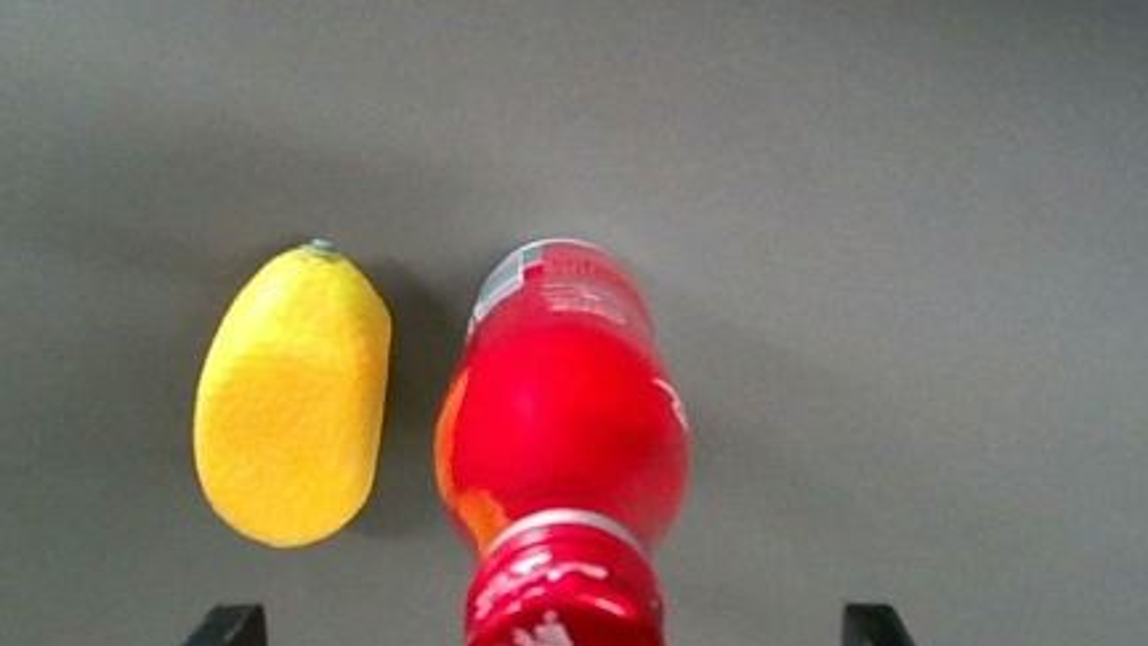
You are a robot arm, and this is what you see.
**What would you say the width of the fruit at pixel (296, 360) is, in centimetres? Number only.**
4.7

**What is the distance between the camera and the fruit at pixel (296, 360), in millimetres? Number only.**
256

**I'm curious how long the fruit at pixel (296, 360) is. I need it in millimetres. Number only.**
80

